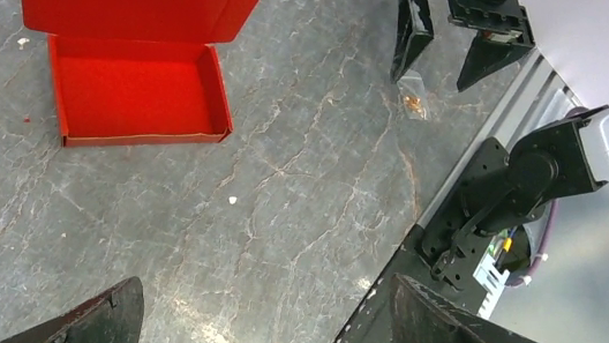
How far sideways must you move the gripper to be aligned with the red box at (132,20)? About 9.9 centimeters left.
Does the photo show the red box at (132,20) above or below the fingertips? In the photo, the red box at (132,20) is above the fingertips.
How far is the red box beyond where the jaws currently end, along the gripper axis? 25.1 centimeters in the pointing direction.
